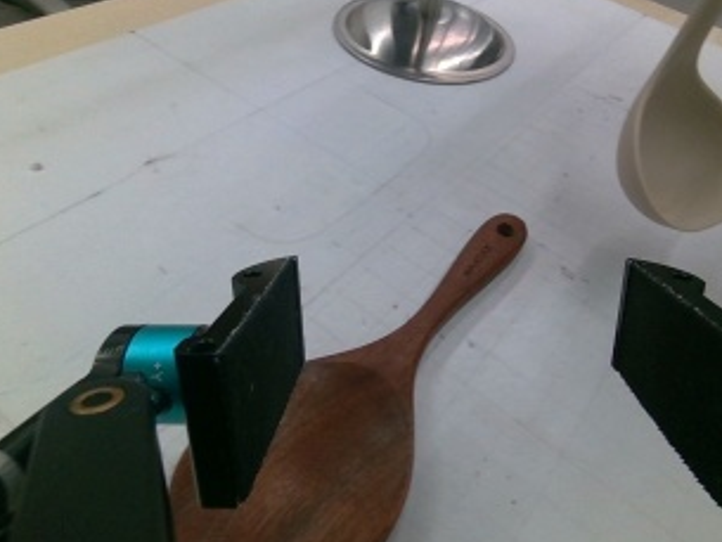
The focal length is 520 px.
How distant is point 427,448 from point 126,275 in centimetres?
15.4

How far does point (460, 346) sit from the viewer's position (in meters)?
0.229

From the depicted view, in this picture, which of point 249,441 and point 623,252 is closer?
point 249,441

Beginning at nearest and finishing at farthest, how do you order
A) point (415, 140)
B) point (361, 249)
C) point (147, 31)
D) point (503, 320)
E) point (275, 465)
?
point (275, 465), point (503, 320), point (361, 249), point (415, 140), point (147, 31)

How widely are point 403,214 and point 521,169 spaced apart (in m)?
0.090

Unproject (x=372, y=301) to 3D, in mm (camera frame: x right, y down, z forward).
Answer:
(6, 14, 242)

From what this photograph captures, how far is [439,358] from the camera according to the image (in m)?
0.225

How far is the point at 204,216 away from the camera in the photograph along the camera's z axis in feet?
0.885

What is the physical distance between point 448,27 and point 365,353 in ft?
1.031

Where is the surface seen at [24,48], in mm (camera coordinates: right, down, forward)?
(-219, -146, 356)

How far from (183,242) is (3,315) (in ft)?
0.252

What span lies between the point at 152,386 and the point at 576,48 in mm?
460

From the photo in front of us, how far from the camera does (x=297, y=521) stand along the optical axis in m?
0.171

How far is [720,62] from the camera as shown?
17.24 inches

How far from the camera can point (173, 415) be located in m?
0.079

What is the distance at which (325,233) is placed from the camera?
0.268 metres

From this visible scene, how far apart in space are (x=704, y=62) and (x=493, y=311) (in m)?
0.376

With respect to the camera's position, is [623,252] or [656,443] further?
[623,252]

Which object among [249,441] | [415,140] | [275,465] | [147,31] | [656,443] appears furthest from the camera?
[147,31]

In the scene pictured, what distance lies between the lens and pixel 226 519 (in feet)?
0.557

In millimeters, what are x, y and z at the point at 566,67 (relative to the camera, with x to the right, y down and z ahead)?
(169, -167, 404)

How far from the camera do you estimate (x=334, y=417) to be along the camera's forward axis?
0.631 ft
